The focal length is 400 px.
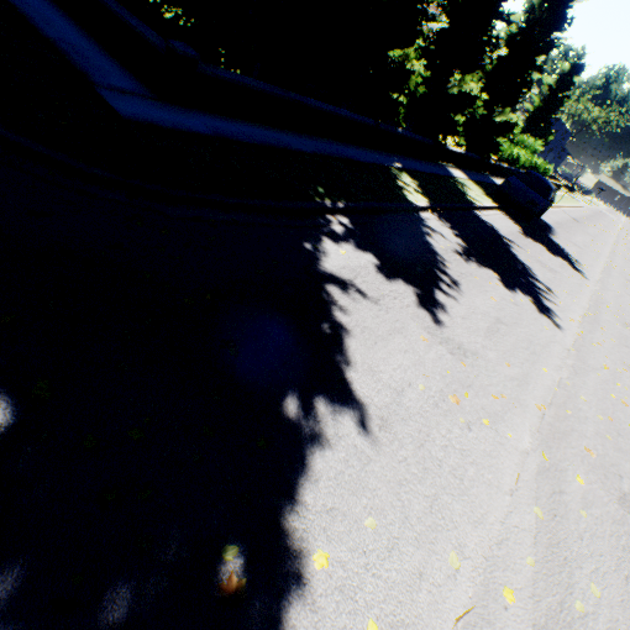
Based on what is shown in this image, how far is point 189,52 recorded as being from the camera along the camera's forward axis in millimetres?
6690

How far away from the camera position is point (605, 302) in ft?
35.9

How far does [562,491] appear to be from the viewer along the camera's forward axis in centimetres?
386

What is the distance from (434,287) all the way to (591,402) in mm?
2818

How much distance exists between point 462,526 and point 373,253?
4.10 meters

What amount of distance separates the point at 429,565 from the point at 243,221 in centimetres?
408

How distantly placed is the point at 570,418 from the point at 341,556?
400 centimetres

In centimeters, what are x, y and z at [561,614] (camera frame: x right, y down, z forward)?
(176, 212, 285)

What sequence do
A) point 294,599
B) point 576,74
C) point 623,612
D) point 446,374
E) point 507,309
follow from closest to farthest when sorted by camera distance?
1. point 294,599
2. point 623,612
3. point 446,374
4. point 507,309
5. point 576,74

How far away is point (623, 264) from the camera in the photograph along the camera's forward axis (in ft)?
62.8

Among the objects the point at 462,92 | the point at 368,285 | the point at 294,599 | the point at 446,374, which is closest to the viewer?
the point at 294,599

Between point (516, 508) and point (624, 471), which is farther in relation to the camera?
point (624, 471)

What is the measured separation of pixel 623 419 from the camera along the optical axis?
5655 mm

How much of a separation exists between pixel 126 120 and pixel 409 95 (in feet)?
44.7

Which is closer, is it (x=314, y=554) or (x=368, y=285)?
(x=314, y=554)

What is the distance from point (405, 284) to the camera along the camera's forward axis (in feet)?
19.3

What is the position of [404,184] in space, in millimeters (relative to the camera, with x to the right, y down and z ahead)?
(2448, -3552, 10295)

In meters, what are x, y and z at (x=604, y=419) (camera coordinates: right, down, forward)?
(4.11, 1.46, 5.40)

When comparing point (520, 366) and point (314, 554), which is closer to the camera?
point (314, 554)

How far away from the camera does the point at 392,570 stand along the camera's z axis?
8.51ft

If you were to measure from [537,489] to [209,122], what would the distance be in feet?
24.2

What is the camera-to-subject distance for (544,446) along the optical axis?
428cm

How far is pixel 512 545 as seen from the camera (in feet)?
10.2
